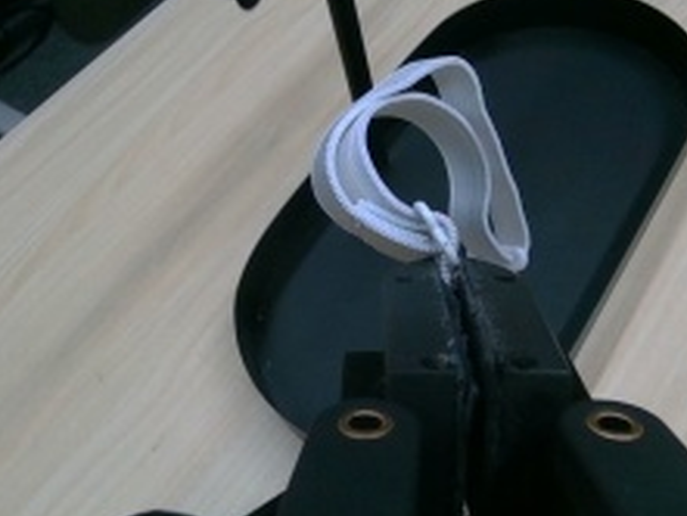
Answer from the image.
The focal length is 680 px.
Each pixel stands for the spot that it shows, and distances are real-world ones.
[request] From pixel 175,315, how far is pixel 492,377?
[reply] 29.5 cm
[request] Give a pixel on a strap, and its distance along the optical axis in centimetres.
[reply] 424,172, 36.6 cm
